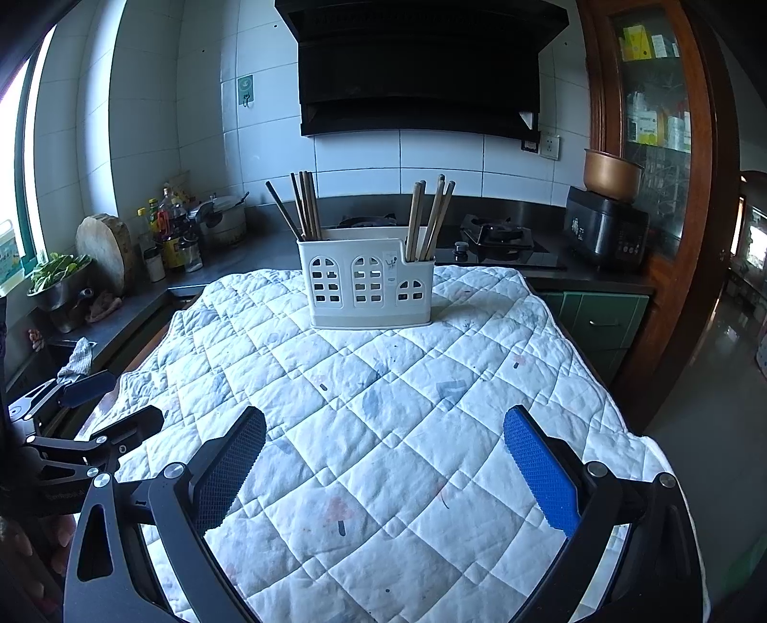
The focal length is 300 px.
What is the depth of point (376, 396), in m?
0.338
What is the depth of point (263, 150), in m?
0.970
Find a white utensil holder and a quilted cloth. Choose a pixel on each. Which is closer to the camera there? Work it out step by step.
White utensil holder: at (368, 288), depth ~ 42.3 cm
Quilted cloth: at (384, 408), depth ~ 32.3 cm
Depths: 32.3 < 42.3
Closer to the camera: quilted cloth
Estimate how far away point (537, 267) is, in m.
0.738
